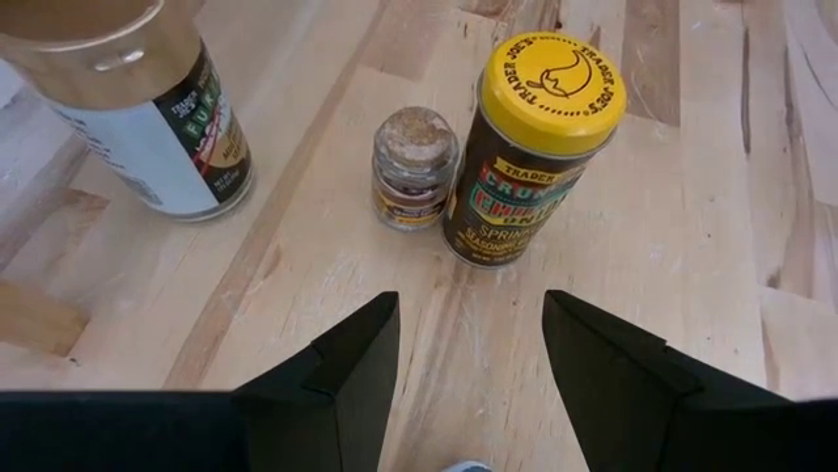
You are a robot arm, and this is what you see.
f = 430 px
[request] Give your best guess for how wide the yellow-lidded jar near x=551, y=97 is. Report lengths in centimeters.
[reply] 4.3 centimetres
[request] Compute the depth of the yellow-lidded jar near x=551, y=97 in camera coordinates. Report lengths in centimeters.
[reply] 13.6 centimetres
